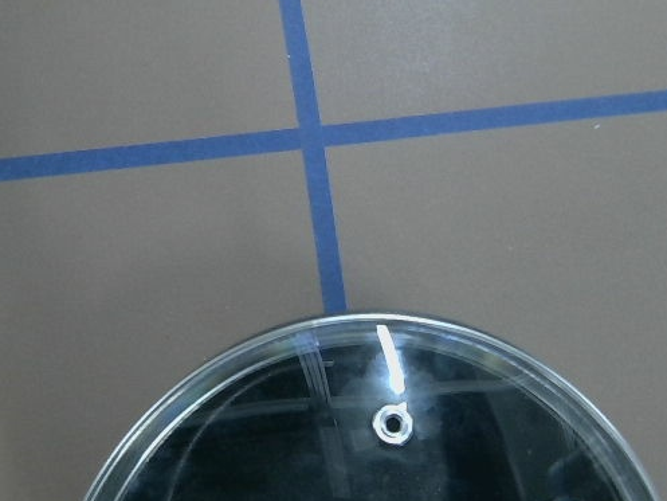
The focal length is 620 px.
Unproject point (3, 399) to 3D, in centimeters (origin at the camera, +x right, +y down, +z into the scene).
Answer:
(-13.5, 6.1, 25.0)

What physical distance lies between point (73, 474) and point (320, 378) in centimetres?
11.7

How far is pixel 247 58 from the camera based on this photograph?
28.5 cm

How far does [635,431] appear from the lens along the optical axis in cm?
27.2

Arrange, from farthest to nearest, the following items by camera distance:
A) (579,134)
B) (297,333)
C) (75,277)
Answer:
(579,134) → (75,277) → (297,333)

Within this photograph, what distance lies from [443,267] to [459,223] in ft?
0.071

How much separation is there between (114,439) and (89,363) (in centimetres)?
3.3

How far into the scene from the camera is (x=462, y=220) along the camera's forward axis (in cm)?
28.1

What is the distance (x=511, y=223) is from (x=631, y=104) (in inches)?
3.28

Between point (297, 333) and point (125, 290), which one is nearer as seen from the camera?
point (297, 333)

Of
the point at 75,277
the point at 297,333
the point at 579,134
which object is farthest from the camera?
the point at 579,134

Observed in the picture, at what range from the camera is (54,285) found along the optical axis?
0.853ft

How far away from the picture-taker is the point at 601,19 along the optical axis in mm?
304

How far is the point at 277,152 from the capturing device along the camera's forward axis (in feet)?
0.915

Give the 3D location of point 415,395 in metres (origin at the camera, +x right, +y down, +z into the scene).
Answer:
(0.028, 0.050, 0.215)

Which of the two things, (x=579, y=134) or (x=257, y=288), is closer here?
(x=257, y=288)

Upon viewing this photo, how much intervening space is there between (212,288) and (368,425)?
93mm

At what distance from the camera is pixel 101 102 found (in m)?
0.275

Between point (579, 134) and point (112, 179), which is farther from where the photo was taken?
point (579, 134)

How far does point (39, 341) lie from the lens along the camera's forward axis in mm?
256

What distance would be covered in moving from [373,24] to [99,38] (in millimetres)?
123

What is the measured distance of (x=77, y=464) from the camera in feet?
0.815

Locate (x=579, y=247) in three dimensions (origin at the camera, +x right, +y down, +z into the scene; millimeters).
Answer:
(111, -1, 284)
